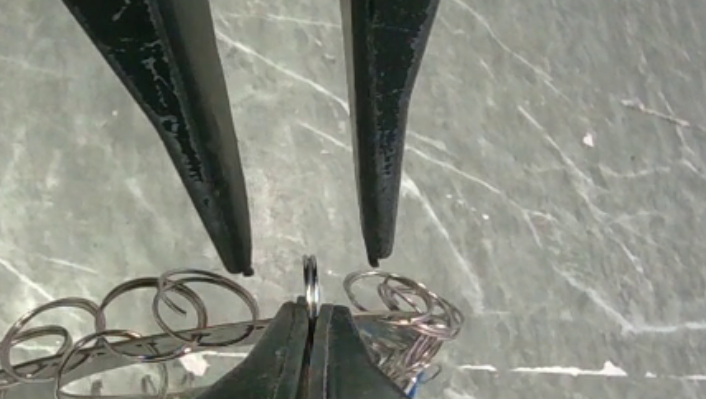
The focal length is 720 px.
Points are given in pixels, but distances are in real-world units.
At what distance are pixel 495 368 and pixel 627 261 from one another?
0.520 ft

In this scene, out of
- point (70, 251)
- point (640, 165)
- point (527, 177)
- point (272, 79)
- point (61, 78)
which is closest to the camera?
point (70, 251)

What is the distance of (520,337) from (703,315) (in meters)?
0.189

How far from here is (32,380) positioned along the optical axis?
0.305 meters

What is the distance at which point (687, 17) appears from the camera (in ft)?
2.284

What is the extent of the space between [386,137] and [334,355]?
0.129 feet

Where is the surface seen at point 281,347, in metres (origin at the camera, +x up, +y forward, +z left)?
(-0.024, 0.115, 0.012)

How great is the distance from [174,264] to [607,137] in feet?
1.211

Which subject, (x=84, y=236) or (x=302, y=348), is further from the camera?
(x=84, y=236)

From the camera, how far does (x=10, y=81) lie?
35.8cm

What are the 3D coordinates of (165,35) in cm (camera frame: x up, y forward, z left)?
(2.5, 11.0, 2.9)

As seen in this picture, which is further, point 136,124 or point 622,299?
point 622,299

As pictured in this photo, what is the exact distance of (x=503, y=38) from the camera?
55.2 cm

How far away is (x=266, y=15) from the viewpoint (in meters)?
0.450

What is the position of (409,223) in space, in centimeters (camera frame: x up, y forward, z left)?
(-1.5, 44.5, -3.5)

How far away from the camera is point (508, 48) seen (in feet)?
1.807

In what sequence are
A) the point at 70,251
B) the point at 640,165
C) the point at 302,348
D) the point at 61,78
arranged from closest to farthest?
the point at 302,348
the point at 70,251
the point at 61,78
the point at 640,165

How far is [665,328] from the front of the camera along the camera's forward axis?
52.3 centimetres

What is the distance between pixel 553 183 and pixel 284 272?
0.229 meters

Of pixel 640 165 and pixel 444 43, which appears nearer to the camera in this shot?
pixel 444 43

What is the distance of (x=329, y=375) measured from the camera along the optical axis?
3.93 inches

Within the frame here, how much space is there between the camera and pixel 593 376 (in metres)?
0.472

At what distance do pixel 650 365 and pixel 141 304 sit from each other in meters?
0.358
